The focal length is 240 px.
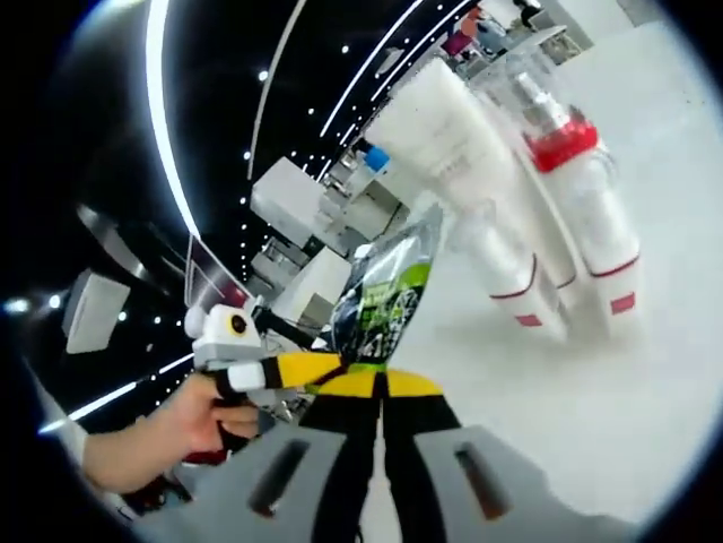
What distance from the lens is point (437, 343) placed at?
242 mm

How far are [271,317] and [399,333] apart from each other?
619 mm

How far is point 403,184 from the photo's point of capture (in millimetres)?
2770

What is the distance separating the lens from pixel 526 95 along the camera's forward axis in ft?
0.20

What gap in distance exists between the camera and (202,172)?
250.7cm

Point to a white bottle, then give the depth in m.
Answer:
[497, 226], 0.099 m

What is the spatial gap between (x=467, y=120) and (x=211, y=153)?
11.867ft

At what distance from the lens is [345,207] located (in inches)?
146.88

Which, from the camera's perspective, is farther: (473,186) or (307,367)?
(307,367)

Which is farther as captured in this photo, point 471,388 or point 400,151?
point 471,388

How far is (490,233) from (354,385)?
91mm

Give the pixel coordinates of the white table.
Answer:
(633, 385)

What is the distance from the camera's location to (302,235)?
14.541 ft

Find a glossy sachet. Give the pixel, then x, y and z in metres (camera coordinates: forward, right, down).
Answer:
(386,296), at (0.156, 0.006, 0.021)

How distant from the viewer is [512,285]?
4.01 inches

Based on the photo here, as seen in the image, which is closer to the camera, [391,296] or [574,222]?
[574,222]

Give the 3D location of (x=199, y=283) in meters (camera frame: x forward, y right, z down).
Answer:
(0.516, -0.491, 0.049)

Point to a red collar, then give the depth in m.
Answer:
(562, 144), 0.063 m

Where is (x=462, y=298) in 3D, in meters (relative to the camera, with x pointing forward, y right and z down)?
(0.256, 0.096, 0.037)

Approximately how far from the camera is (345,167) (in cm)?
503.8

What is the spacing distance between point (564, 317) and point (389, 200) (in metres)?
3.88
